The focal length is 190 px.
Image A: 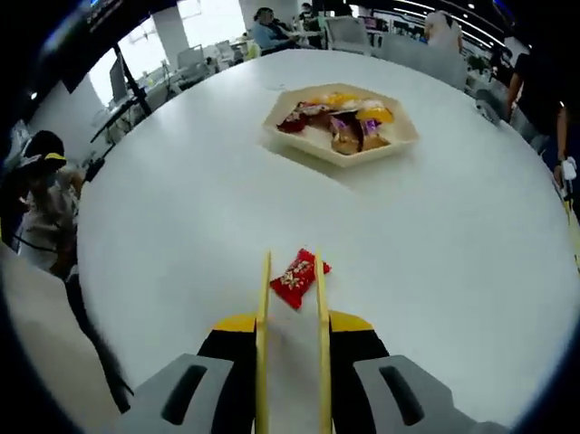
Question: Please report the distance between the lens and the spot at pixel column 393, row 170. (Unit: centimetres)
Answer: 19.5

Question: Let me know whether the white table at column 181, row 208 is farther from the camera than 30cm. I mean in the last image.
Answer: no

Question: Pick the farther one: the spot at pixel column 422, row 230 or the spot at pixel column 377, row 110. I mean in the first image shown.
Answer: spot at pixel column 377, row 110

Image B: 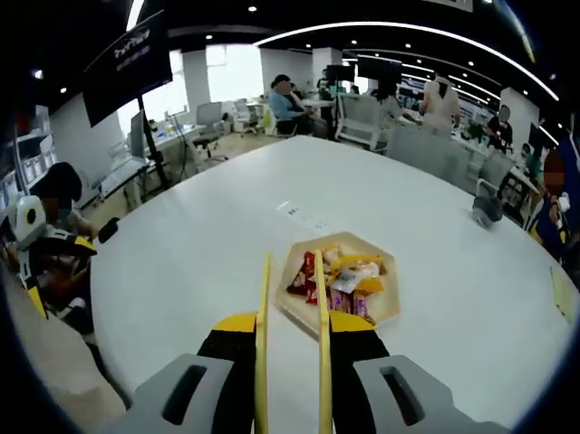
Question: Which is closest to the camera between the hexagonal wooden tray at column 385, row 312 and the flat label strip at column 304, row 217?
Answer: hexagonal wooden tray

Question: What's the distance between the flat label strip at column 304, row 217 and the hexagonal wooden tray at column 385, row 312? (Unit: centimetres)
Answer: 28.7

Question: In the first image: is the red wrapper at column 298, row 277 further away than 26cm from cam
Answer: no

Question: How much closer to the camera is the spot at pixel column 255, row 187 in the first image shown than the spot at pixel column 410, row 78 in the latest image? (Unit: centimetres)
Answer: 416.8

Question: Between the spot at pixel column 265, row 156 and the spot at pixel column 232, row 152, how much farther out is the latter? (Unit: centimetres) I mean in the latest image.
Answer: 238.0

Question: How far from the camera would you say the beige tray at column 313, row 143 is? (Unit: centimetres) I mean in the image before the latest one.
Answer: 18.0

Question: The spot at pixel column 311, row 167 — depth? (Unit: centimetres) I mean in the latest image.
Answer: 68.1

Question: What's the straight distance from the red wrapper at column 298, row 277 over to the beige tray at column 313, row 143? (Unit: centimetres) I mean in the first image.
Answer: 12.8

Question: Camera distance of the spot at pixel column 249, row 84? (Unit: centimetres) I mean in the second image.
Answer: 414.5

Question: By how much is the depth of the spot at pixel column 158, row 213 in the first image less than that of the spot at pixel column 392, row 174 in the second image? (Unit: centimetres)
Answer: 43.4

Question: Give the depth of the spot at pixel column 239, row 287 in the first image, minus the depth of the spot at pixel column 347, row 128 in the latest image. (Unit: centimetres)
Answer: -164.8

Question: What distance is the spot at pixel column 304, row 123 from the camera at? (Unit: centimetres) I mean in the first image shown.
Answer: 23.3

